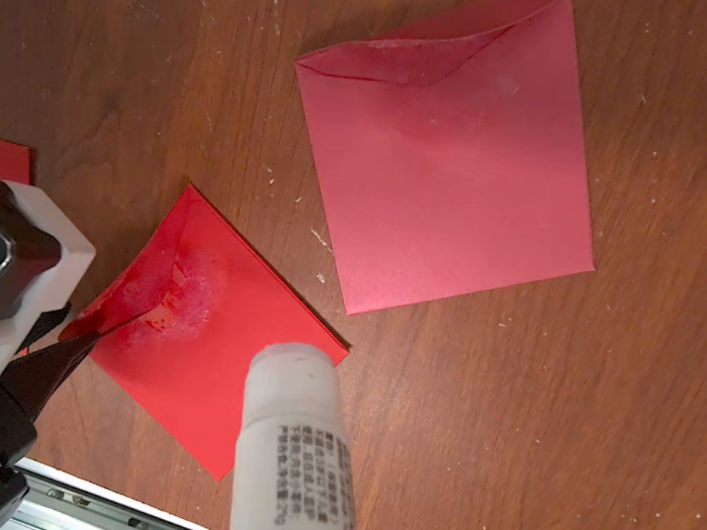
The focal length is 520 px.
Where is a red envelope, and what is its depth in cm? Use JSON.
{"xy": [443, 109], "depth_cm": 21.4}
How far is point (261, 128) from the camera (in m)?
0.233
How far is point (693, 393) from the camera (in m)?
0.225
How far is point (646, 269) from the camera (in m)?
0.215
